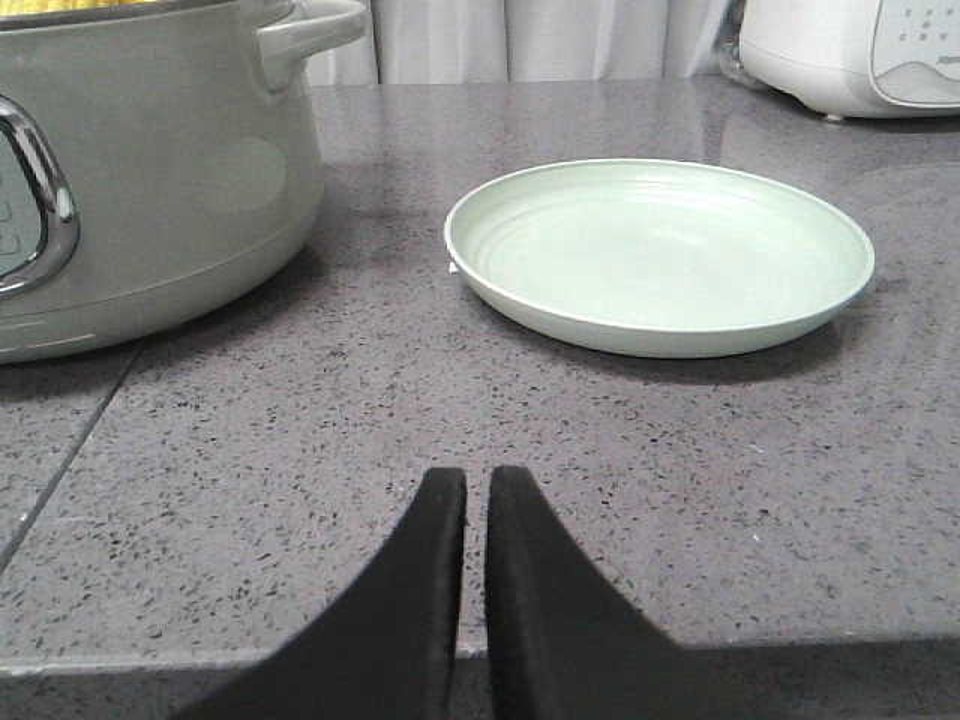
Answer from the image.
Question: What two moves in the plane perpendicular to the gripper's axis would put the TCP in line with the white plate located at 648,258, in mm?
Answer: right by 88 millimetres and down by 28 millimetres

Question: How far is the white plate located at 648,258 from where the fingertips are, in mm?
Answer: 284 millimetres

